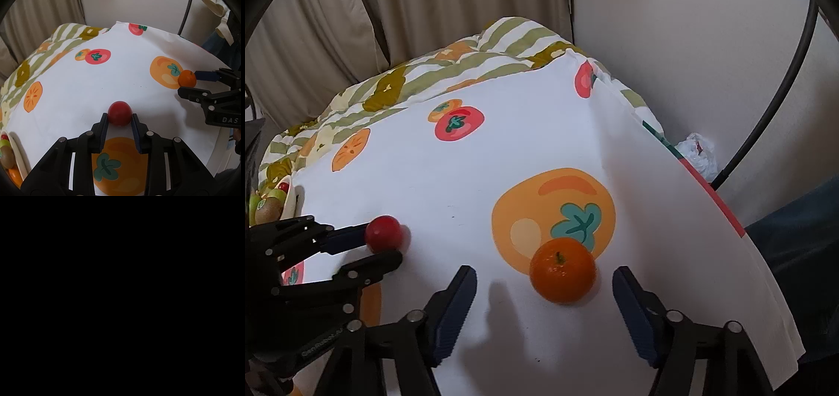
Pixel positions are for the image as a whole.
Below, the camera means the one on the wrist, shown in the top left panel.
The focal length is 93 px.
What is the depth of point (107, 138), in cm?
11.3
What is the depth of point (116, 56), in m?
0.19
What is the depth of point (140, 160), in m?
0.10
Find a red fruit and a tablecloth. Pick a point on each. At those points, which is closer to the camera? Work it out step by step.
Red fruit: at (120, 113), depth ≈ 10.6 cm
Tablecloth: at (105, 84), depth ≈ 15.6 cm
Comparison: 10.6 < 15.6
Closer to the camera: red fruit
